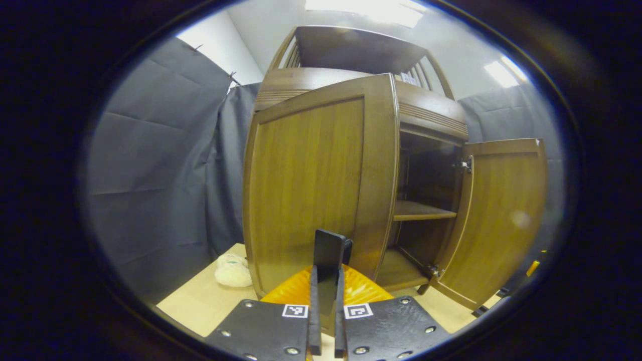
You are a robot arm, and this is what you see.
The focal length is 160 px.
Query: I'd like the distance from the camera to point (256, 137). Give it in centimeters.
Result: about 15.3 centimeters
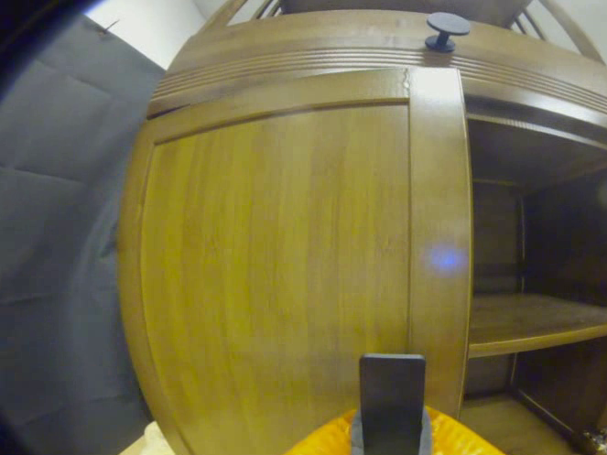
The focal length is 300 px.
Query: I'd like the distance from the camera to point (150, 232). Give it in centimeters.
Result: about 15.1 centimeters
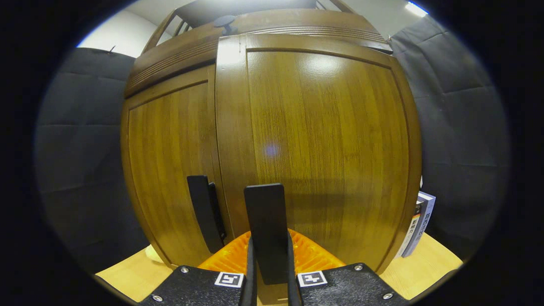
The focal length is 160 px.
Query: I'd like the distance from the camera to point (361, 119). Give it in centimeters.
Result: about 17.3 centimeters
